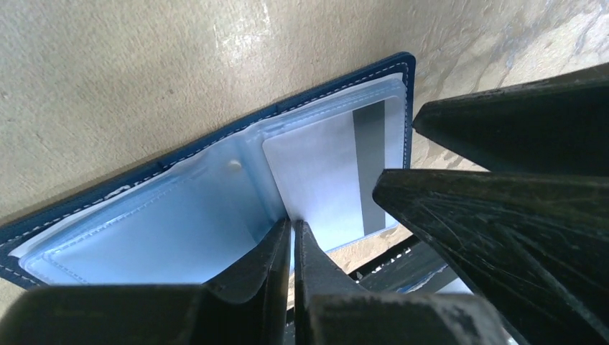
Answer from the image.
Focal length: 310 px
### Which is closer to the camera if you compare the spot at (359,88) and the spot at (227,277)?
the spot at (227,277)

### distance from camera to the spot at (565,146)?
roughly 9.5 cm

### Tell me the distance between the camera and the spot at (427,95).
roughly 14.1 cm

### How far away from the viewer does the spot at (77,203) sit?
roughly 9.8 cm

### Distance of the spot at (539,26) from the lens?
roughly 14.6 cm

